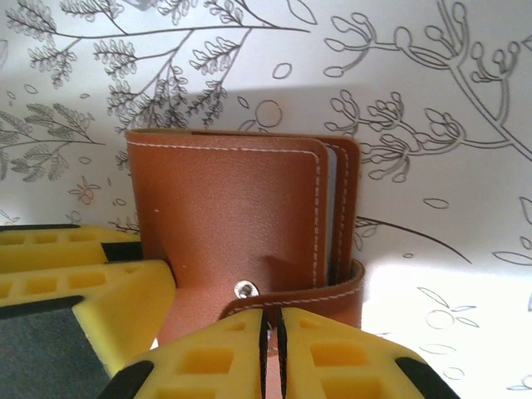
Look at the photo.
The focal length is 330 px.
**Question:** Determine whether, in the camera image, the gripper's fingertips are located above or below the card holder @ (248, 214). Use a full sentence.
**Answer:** In the camera image, the gripper's fingertips are below the card holder @ (248, 214).

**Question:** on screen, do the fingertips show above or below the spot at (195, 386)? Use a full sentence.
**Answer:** In the 2D image, the fingertips are above the spot at (195, 386).

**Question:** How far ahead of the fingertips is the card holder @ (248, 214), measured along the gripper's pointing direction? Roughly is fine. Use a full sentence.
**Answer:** The remaining forward travel before the fingers are even with the card holder @ (248, 214) is 2 cm.

